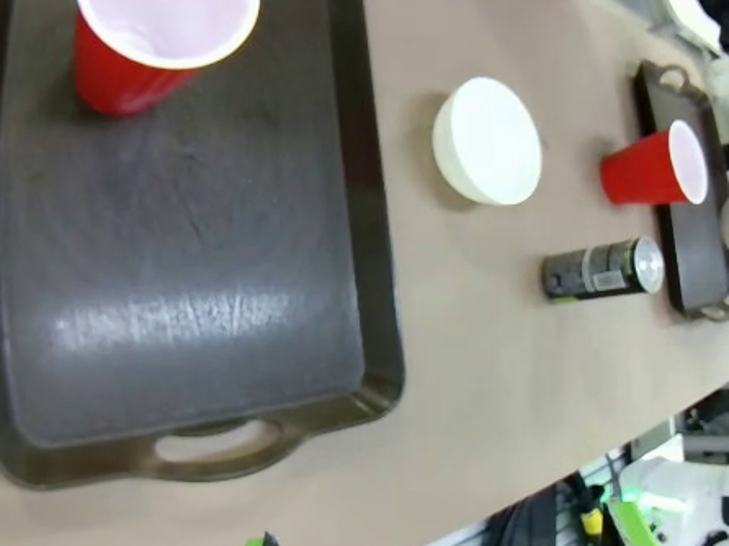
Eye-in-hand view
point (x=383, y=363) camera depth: 17 inches
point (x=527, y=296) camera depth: 22 inches
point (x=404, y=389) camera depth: 17 inches
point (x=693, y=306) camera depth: 30 inches
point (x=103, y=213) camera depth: 14 inches
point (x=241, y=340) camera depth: 16 inches
